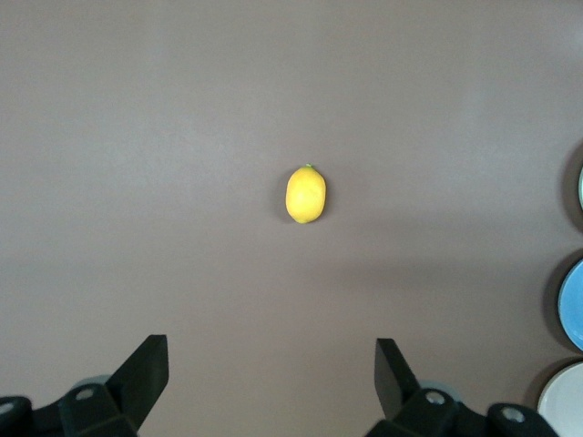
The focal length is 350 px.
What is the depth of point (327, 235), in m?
0.59
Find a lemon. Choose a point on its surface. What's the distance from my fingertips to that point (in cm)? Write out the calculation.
Where the fingertips would meet: at (272, 355), depth ≈ 16.4 cm
Lemon: at (306, 186), depth ≈ 52.5 cm
Forward = object depth - fingertip depth = 52.5 - 16.4 = 36.1 cm
Right of the fingertips ≈ 2.8 cm
Down from the fingertips ≈ -11.6 cm
Straight-line distance = √(forward² + right² + down²) = √(36.1² + 2.8² + (-11.6)²) = 38.0 cm
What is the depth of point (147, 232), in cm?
59.7
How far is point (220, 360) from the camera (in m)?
0.62
